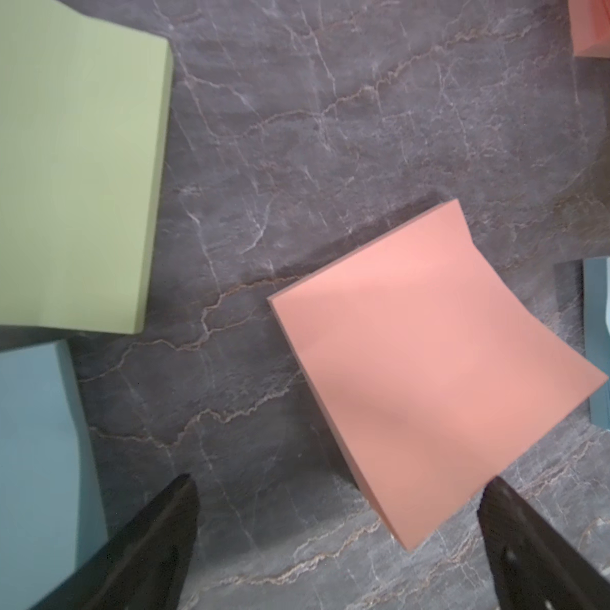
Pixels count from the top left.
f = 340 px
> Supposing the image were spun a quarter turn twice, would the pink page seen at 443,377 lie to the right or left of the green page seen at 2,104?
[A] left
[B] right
[A] left
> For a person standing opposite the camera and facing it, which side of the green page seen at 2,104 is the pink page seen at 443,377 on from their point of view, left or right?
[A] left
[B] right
[A] left
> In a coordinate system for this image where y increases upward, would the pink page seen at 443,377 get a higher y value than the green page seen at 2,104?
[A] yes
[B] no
[B] no
